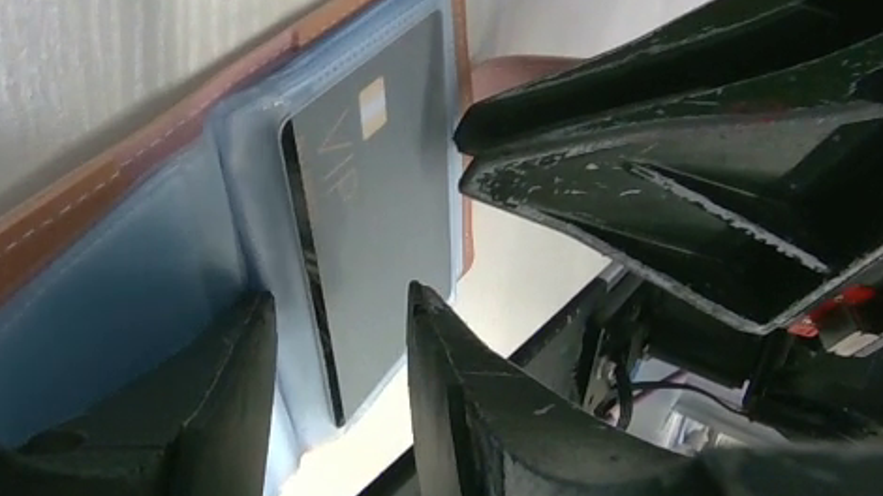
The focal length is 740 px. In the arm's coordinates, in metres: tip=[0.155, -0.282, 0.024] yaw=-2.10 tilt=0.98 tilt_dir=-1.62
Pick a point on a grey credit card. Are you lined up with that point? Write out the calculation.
Grey credit card: pixel (367, 153)
Where the gripper would land if it went straight down: (318, 295)
Offset right in the picture ≈ 0.016 m
Offset up in the picture ≈ 0.027 m
Picture right, in the arm's axes = (cos(yaw), sin(yaw)) = (cos(-2.10), sin(-2.10)) = (-0.505, -0.863)
Picture up, in the arm's axes = (-sin(yaw), cos(yaw)) = (0.863, -0.505)
Move = offset right × picture right + offset up × picture up = 0.016 × (-0.505, -0.863) + 0.027 × (0.863, -0.505) = (0.015, -0.027) m
Goal = tip + move = (0.155, -0.282) + (0.015, -0.027) = (0.170, -0.309) m
Length of the move = √(0.015² + (-0.027)²) = 0.031 m
Lined up (within 0.02 m)? 0.031 ≥ 0.02, so no
